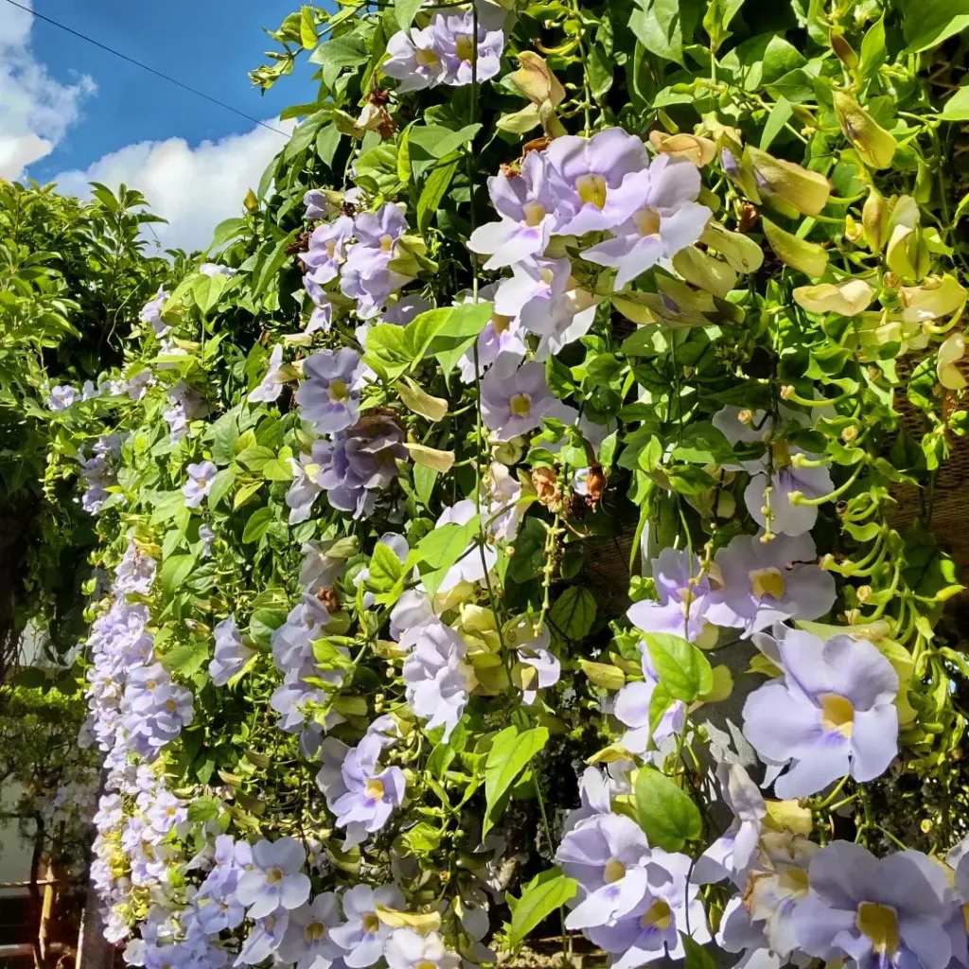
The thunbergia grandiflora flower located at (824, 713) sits 0.63 m from the camera.
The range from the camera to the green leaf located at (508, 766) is 0.78 m.
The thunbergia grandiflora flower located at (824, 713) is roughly 0.08 m across.
